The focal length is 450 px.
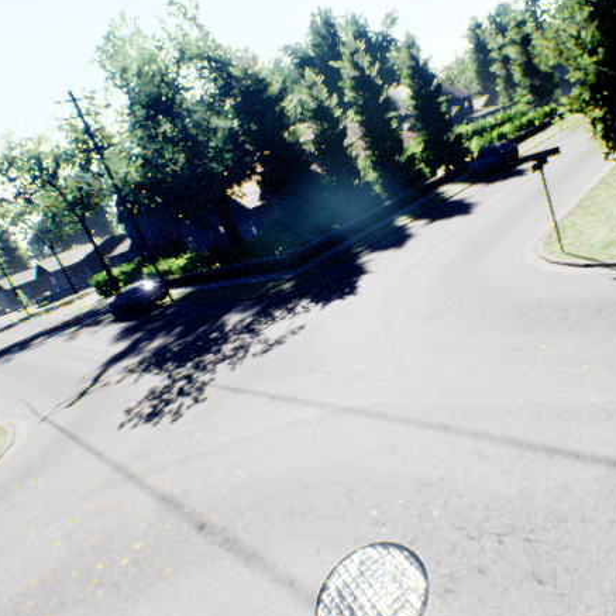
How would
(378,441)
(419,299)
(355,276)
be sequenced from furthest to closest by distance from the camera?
1. (355,276)
2. (419,299)
3. (378,441)

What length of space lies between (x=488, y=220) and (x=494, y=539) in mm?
14099

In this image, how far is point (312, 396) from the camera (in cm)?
886

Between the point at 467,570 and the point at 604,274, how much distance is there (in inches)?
271

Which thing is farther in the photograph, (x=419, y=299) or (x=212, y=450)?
(x=419, y=299)

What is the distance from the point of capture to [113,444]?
1069 centimetres

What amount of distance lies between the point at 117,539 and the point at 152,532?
2.06 ft

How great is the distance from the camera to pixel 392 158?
28.1 m

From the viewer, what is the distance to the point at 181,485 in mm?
7869

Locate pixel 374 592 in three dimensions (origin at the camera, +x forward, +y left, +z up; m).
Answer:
(4.52, -0.66, -2.72)

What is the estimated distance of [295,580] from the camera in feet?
16.7

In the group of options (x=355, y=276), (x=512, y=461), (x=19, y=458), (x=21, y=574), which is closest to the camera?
(x=512, y=461)

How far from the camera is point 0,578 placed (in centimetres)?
760

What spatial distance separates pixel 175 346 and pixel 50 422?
171 inches

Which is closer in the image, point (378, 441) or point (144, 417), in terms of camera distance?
point (378, 441)

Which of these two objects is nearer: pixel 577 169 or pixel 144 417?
pixel 144 417

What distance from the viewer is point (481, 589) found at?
13.4 feet

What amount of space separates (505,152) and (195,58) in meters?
19.3

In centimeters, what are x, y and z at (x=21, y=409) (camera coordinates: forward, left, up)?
(1709, 980, -341)

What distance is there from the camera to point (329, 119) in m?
24.9

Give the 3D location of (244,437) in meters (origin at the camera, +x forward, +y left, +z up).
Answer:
(8.47, 1.09, -2.29)

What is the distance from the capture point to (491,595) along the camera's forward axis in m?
4.00

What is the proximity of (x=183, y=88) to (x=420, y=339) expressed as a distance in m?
21.2
